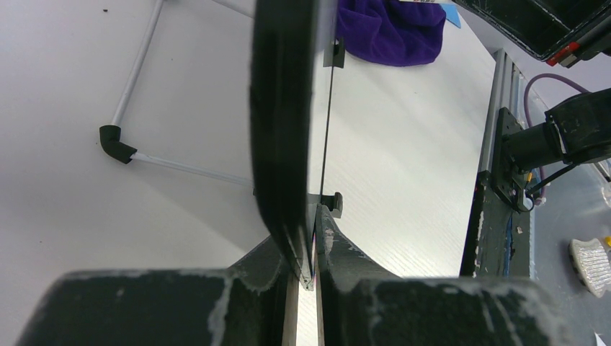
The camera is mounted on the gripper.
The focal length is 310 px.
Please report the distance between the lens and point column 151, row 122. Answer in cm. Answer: 20.7 cm.
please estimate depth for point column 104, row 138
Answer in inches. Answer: 7.3 in, roughly.
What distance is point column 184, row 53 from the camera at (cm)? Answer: 23.6 cm from the camera.
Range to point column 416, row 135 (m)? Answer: The depth is 0.379 m.
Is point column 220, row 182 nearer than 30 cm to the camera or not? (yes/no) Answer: Yes.
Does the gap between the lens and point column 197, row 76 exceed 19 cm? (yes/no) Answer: Yes.
